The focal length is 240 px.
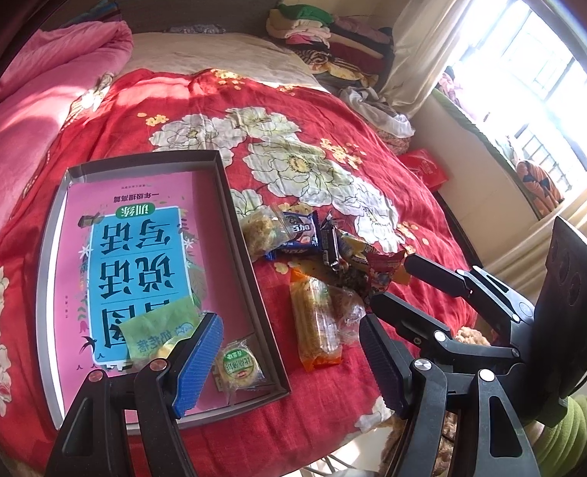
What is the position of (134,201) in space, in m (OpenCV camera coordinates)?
(-0.193, -0.049, 0.238)

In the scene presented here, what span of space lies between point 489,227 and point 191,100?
1.72 m

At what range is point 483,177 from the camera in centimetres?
116.4

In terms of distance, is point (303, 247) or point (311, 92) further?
point (311, 92)

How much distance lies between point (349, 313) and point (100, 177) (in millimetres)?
347

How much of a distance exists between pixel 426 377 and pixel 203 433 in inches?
7.59

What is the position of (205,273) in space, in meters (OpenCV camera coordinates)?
(-0.090, 0.034, 0.228)

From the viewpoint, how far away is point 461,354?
9.0cm

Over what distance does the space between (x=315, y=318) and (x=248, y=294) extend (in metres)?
0.07

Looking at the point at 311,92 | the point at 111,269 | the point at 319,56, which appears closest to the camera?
the point at 111,269

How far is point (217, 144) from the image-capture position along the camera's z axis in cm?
33.9

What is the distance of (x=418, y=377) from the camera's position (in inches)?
2.48

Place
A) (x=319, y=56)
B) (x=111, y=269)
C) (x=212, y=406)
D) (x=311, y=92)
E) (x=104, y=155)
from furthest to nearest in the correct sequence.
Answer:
(x=319, y=56), (x=311, y=92), (x=104, y=155), (x=111, y=269), (x=212, y=406)

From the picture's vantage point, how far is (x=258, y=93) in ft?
1.66

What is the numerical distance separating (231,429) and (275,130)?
462 millimetres

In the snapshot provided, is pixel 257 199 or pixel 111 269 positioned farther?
pixel 257 199

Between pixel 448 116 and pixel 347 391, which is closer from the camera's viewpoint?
pixel 347 391

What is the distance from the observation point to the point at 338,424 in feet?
0.60

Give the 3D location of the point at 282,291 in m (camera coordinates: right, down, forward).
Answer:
(-0.011, 0.057, 0.247)

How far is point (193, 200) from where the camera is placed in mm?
270

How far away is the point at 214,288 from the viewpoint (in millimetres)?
223

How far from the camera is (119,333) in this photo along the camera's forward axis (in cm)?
16.2

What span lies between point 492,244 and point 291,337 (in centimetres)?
163.8
